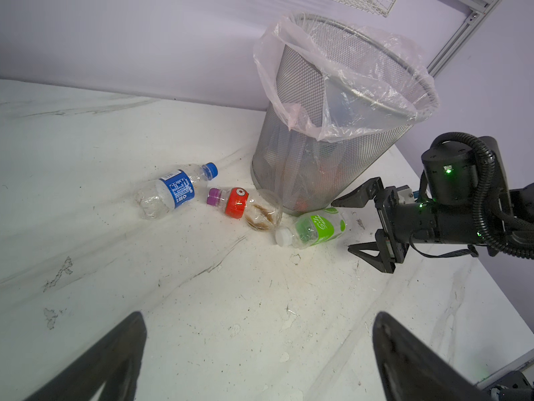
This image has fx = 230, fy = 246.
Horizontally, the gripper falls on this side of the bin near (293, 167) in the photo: left
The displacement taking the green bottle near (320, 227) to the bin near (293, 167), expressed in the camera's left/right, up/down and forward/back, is 54 mm to the left, 104 mm up and 25 mm back.
